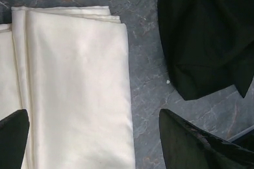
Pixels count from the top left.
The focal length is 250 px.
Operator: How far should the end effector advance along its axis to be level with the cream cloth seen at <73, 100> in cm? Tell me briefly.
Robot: Around 10.4 cm to go.
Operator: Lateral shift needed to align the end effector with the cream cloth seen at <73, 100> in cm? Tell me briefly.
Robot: Maybe 2.6 cm to the left.
